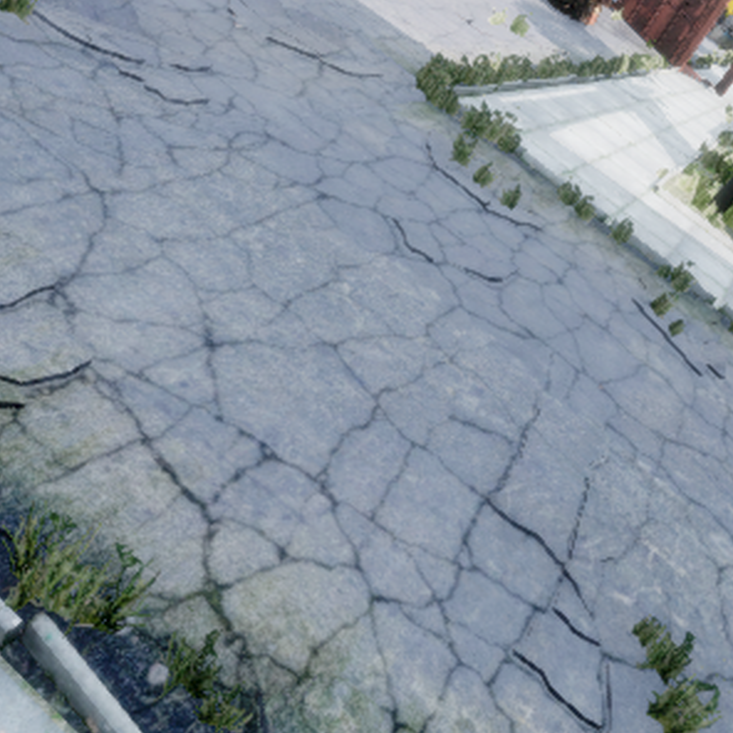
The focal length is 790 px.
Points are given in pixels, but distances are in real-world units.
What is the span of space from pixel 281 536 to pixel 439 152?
624 centimetres

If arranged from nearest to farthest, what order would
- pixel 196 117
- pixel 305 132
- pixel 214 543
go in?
1. pixel 214 543
2. pixel 196 117
3. pixel 305 132

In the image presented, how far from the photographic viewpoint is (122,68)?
7.58 meters

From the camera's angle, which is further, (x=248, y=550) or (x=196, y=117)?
(x=196, y=117)

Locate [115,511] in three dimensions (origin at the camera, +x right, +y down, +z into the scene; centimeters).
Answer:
(-119, 68, 433)

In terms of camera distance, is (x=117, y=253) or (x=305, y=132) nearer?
(x=117, y=253)

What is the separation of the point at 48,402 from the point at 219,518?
1.09 meters

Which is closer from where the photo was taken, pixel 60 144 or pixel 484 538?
pixel 484 538

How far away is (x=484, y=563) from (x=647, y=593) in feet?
4.44

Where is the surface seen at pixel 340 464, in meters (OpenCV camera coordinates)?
(-0.12, 0.59, 5.19)

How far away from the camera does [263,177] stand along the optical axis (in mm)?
7330

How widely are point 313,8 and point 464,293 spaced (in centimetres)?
638

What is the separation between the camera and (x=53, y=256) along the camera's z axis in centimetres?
545

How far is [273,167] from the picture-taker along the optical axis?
7545mm

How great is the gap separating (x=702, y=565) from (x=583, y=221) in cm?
554

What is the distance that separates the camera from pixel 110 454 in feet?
15.0

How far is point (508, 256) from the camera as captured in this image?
844cm

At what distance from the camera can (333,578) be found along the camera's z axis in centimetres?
456

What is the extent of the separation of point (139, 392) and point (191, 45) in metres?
5.19

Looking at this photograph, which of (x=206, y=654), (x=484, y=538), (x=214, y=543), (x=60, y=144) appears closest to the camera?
(x=206, y=654)

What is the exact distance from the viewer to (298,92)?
9.05 meters

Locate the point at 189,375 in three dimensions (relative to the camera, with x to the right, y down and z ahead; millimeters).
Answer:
(-1035, 21, 5198)

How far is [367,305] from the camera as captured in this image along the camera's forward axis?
6576mm
